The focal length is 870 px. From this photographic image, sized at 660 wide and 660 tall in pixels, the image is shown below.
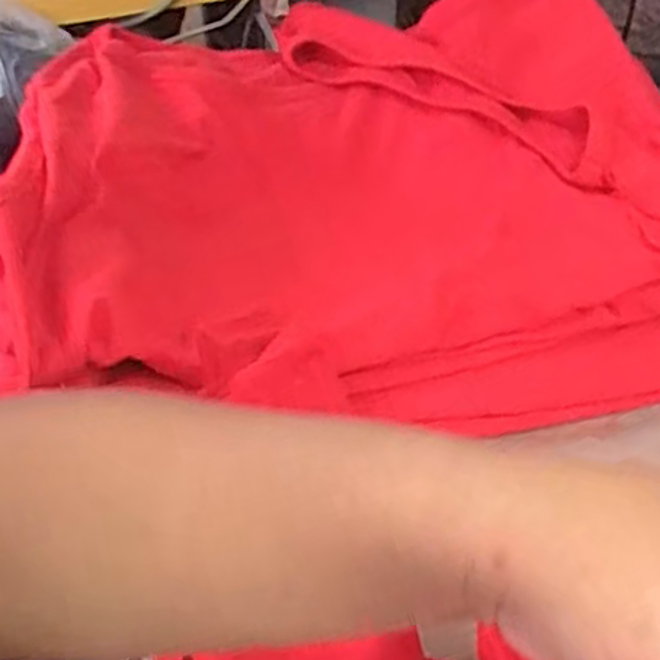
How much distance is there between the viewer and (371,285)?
54.0 centimetres

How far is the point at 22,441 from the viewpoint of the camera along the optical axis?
0.272 m

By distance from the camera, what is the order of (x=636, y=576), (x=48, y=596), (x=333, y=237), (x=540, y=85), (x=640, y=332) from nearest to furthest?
1. (x=636, y=576)
2. (x=48, y=596)
3. (x=640, y=332)
4. (x=333, y=237)
5. (x=540, y=85)

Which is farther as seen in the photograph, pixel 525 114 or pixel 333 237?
pixel 525 114

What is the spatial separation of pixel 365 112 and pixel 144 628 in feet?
1.583

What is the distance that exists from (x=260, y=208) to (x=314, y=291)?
0.239 feet

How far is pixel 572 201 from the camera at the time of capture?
0.580 metres

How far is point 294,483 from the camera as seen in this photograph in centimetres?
23.1

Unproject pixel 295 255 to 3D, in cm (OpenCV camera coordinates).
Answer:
(-2.2, -4.8, 55.7)

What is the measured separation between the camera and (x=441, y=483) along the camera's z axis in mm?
208

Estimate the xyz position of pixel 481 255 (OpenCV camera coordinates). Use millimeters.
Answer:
(98, -48, 559)

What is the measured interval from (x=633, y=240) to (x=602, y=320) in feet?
0.219

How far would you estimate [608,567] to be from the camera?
0.183 metres

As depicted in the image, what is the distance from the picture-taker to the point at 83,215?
0.502m

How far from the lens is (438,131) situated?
64.8 centimetres

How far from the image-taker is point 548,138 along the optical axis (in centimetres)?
62.1

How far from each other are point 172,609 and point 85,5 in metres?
0.638

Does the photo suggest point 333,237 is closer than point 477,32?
Yes

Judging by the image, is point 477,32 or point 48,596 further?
point 477,32

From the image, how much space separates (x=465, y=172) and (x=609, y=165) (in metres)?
0.097

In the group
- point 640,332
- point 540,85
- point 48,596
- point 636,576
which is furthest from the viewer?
point 540,85

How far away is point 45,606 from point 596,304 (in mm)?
368

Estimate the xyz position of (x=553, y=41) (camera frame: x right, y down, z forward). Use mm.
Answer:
(164, -211, 636)
